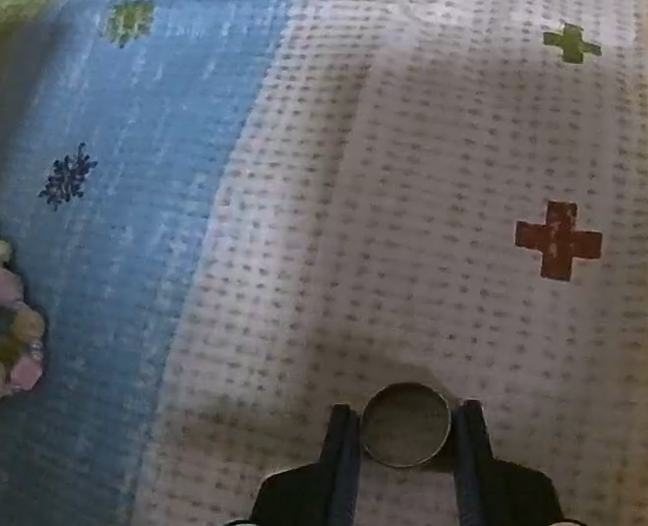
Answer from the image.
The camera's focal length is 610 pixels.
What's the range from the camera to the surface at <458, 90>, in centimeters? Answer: About 14.9 cm.
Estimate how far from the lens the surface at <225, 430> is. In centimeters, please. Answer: About 13.1 cm.
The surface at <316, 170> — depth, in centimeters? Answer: About 14.9 cm.
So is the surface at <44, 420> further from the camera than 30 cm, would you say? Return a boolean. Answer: False
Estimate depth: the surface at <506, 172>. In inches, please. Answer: About 5.4 in.
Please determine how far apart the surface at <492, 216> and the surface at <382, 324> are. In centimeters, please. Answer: About 3.5 cm.
